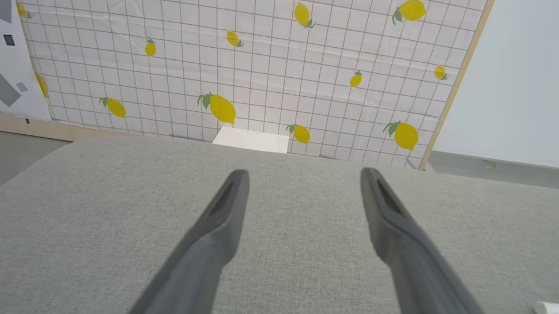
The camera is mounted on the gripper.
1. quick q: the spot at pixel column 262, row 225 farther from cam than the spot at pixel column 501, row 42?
No
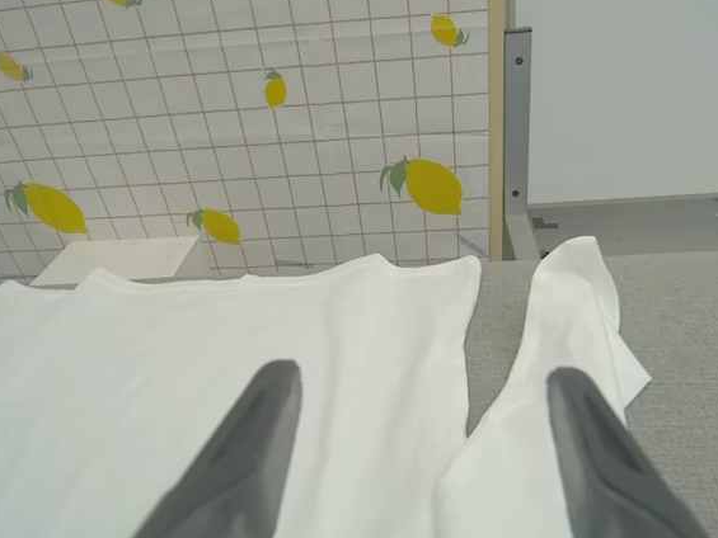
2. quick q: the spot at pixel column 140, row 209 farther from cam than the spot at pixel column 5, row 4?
Yes
